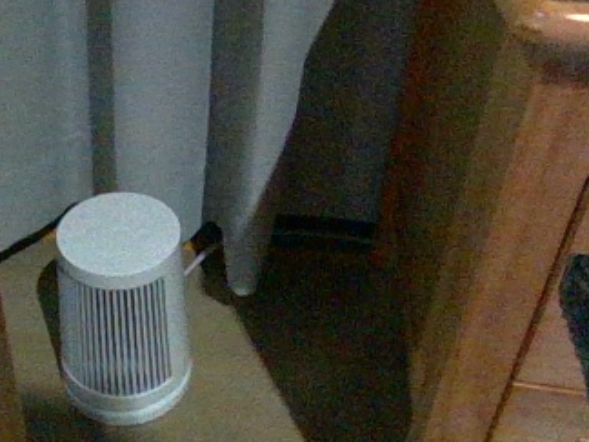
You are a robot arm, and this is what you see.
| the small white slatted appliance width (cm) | 12.7 |
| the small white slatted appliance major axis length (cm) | 23.5 |
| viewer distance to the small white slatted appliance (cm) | 66.7 |
